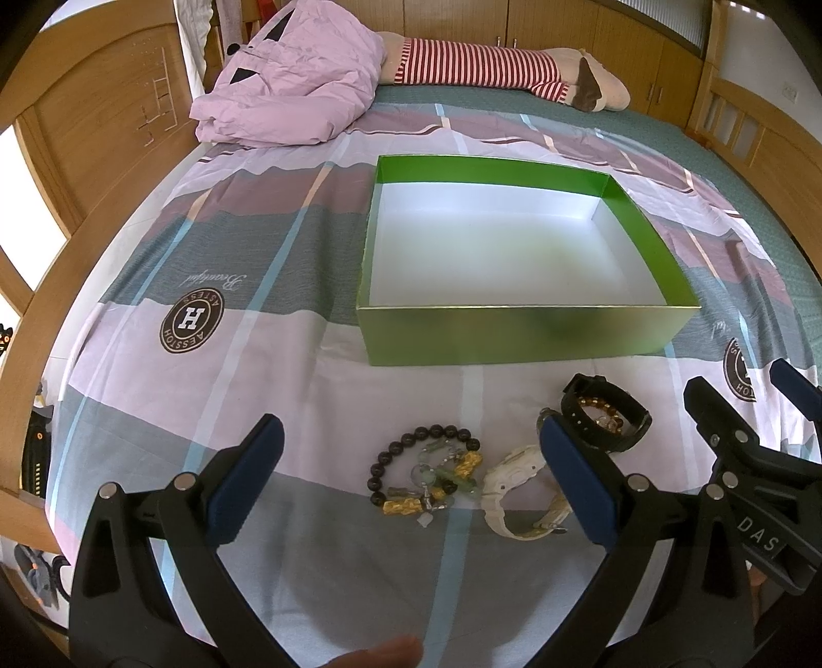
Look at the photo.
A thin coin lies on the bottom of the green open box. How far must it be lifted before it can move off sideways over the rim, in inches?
approx. 3 in
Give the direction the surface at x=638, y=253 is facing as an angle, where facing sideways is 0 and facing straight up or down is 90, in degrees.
approx. 0°
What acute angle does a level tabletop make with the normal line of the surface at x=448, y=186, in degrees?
approx. 5°
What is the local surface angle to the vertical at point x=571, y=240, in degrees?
approx. 89°
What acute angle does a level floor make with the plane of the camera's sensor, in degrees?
approx. 33°
